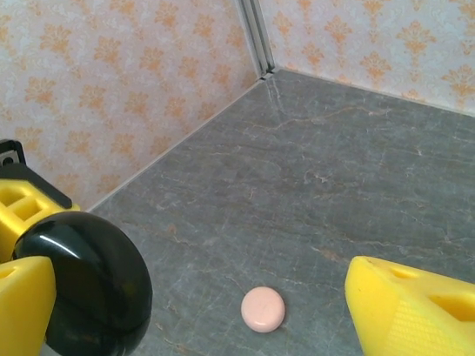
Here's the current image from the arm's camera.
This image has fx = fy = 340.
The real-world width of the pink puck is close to 4.9 cm.
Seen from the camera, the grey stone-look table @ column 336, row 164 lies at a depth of 52.0 cm.
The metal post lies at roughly 76.8 cm from the camera.
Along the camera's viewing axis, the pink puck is 37.7 cm out.
